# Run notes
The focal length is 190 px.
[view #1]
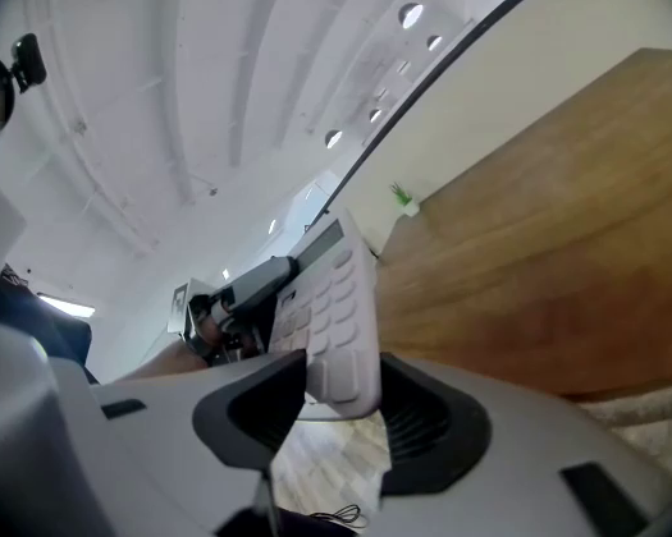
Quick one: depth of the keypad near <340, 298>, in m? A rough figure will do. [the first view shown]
0.1 m
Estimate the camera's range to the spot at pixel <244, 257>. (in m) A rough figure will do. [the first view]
5.6 m
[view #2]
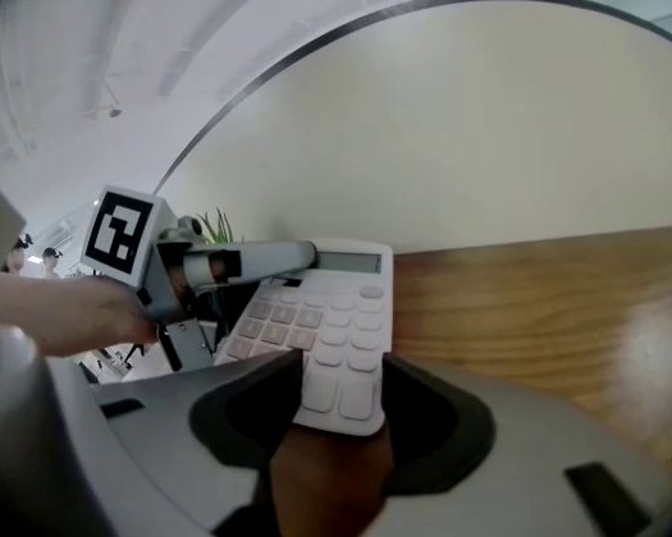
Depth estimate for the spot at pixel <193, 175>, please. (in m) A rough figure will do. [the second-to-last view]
3.0 m
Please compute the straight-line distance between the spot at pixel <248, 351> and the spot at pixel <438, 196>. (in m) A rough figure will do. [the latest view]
0.2 m
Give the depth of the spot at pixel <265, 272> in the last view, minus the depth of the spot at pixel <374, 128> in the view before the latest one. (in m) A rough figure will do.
-5.3 m
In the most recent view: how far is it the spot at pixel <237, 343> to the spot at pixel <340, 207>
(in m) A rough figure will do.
0.2 m
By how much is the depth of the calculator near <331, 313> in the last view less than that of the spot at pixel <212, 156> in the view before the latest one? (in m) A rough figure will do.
2.9 m
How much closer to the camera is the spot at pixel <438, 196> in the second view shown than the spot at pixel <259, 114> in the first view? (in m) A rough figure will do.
2.9 m
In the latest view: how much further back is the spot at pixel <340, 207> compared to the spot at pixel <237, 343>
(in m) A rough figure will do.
0.1 m
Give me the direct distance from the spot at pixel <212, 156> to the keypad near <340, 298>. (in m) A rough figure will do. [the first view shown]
4.4 m
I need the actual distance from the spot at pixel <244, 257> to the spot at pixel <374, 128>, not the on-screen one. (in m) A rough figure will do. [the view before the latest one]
6.0 m
